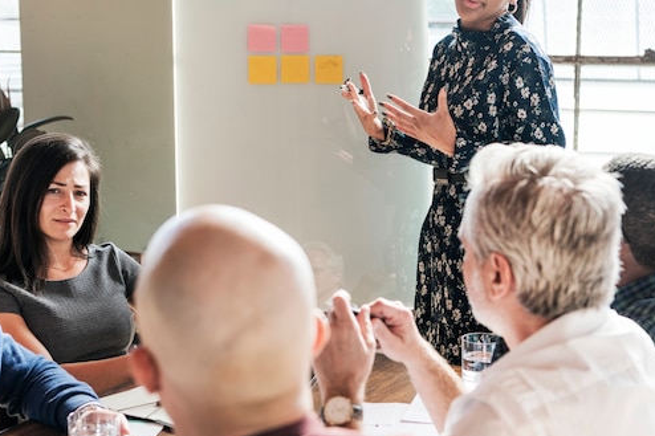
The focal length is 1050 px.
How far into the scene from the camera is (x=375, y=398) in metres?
2.31

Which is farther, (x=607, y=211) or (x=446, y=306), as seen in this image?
(x=446, y=306)

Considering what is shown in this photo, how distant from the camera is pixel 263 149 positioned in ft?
14.4

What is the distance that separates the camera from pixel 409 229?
14.3 feet

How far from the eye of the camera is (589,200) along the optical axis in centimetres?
152

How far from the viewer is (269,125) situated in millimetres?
4374

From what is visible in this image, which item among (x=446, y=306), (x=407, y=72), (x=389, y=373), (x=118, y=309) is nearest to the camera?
(x=389, y=373)

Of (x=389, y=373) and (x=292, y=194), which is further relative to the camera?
(x=292, y=194)

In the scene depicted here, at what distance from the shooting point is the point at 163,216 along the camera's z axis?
15.1 feet

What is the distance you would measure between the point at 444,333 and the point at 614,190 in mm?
1995

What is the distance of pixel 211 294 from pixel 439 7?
134 inches

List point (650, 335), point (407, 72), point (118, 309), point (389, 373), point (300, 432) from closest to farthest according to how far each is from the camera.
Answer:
1. point (300, 432)
2. point (650, 335)
3. point (389, 373)
4. point (118, 309)
5. point (407, 72)

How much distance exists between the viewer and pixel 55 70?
15.5 feet

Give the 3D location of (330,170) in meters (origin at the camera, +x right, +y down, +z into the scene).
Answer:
(0.01, -0.20, 4.33)

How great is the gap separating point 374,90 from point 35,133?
1496 millimetres

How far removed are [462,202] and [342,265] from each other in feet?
3.42

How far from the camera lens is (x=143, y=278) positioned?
1087mm

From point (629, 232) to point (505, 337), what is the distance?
52cm

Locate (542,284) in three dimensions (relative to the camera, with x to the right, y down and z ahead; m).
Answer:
(0.31, 0.10, 1.52)

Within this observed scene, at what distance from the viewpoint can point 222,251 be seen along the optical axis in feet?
3.47

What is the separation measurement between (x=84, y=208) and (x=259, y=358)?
2029 millimetres

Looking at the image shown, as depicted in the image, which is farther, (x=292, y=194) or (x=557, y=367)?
(x=292, y=194)

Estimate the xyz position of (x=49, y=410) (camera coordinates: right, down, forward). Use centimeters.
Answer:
(-58, 40, 218)
